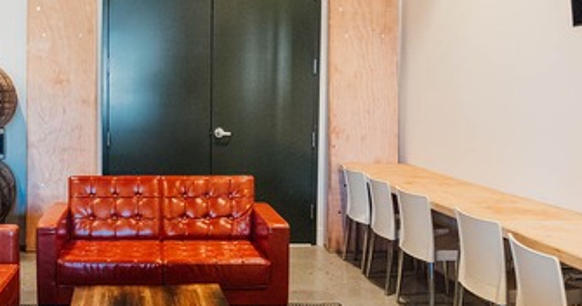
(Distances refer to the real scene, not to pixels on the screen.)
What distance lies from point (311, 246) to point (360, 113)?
4.27 ft

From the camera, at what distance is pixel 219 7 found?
5.12 metres

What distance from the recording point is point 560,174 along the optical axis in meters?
3.78

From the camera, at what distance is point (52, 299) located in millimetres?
3142

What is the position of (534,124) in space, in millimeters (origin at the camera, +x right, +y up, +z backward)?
(1409, 188, -3982)

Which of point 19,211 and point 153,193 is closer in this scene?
point 153,193

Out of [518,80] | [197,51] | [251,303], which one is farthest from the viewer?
[197,51]

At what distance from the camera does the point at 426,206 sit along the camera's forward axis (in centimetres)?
372

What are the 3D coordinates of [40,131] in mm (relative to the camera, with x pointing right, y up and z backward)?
(-2212, 186, -4679)

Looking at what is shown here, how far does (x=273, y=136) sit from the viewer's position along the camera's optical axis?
5.36 metres

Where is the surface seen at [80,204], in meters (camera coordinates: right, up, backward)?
(-1.43, -0.35, -3.68)

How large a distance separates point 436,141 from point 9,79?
363 centimetres

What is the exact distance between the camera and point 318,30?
5.40 metres

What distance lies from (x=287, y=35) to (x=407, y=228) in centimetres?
219

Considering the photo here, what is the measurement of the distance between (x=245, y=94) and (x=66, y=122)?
1.64 meters

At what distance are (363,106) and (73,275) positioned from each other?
10.5 feet

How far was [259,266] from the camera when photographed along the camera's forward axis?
3409mm

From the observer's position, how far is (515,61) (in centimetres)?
414

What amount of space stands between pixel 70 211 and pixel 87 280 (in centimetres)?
63

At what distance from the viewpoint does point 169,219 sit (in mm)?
3866

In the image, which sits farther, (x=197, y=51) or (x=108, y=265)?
(x=197, y=51)

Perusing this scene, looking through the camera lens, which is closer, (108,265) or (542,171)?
(108,265)

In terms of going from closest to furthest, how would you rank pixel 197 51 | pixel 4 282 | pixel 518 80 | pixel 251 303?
1. pixel 4 282
2. pixel 251 303
3. pixel 518 80
4. pixel 197 51
